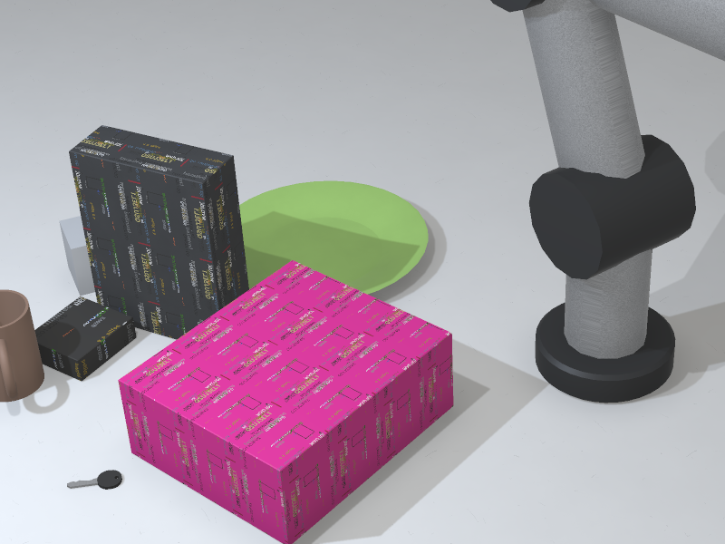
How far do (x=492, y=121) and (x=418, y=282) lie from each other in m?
0.361

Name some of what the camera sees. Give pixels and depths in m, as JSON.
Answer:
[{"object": "plate", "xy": [333, 233], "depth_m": 1.747}]

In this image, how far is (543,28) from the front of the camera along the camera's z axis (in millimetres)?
1356

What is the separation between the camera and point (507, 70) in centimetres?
205.8

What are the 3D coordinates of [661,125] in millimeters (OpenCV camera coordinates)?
(377, -185, 1916)

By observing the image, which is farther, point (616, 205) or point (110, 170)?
point (110, 170)

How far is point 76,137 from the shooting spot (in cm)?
196.9

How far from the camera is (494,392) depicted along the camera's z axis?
1508 millimetres

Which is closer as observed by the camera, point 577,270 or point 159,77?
point 577,270

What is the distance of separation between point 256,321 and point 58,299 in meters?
0.311

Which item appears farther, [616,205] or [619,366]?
[619,366]

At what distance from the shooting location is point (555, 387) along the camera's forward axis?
1.501 m

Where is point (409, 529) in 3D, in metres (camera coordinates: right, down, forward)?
(0.042, 0.231, 1.358)

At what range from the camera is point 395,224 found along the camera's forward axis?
174.1 centimetres

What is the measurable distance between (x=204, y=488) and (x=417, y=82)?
82.0cm

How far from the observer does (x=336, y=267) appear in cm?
169.0

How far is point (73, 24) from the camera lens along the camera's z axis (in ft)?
7.369

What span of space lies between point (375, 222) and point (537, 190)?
0.364 metres
